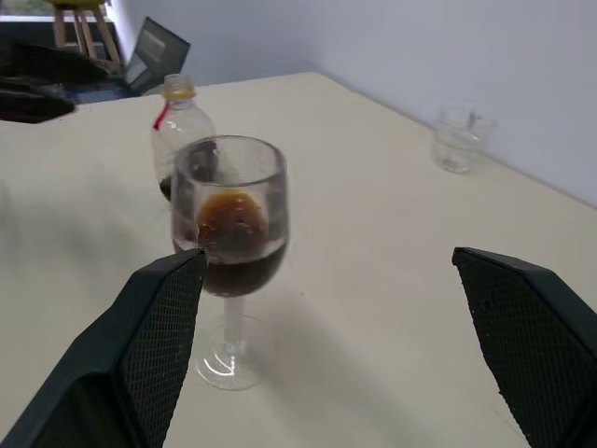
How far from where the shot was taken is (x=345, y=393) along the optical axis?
0.918ft

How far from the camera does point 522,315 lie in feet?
0.243

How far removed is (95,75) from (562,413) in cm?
34.5

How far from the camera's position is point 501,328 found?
8.1 centimetres

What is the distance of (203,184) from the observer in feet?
0.605

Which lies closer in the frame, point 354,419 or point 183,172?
point 183,172

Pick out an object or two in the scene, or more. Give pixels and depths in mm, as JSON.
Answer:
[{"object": "dark brown drink", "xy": [229, 257], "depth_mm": 199}]

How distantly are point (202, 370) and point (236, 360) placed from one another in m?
0.027

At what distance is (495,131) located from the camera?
59.7cm

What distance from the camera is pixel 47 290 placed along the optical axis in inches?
13.19

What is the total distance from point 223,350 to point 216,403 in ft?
0.142

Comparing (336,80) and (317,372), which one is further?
(336,80)

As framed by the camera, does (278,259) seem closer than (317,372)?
Yes

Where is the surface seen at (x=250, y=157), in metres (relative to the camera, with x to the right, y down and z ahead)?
(-0.026, -0.040, 0.220)

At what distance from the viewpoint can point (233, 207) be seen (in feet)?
0.618

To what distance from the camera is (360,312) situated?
342 millimetres

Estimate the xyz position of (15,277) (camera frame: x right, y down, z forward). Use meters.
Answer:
(-0.264, 0.050, 0.344)

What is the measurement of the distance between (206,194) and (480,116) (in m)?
0.523
